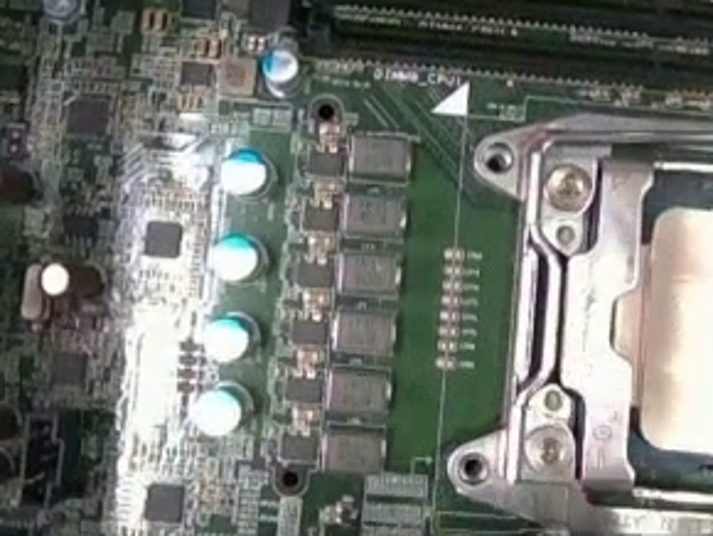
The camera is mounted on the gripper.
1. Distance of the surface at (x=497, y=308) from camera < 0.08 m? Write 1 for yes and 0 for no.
0
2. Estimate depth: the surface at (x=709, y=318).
0.168 m.
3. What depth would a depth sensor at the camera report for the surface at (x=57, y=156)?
0.184 m.
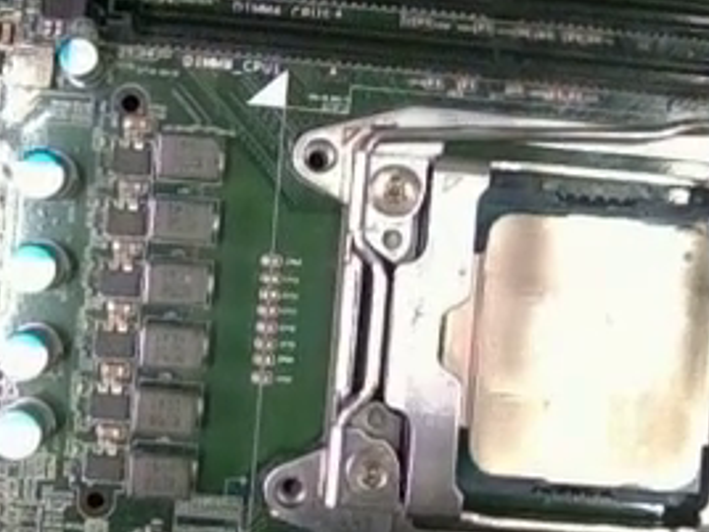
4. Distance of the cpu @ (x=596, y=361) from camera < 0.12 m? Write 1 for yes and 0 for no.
0
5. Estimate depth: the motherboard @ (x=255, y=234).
0.177 m.
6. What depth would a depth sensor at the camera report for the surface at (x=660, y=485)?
0.177 m.
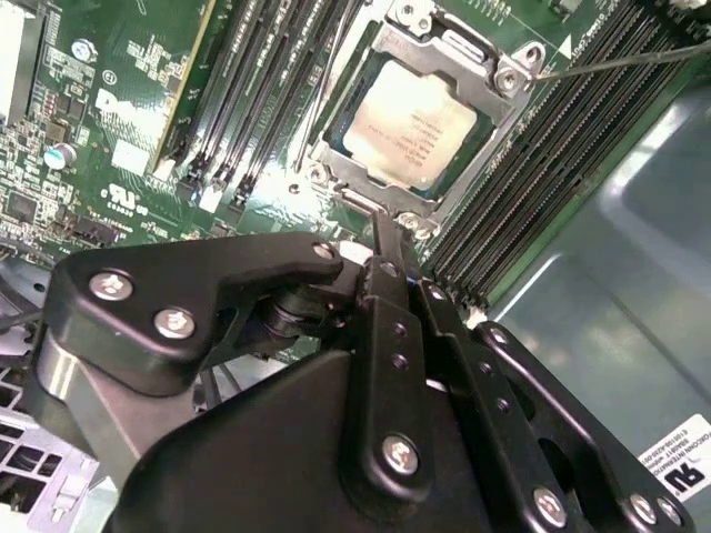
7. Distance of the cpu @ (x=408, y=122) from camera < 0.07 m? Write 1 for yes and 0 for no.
0
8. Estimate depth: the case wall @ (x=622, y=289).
0.168 m.
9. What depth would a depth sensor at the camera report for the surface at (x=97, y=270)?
0.070 m.
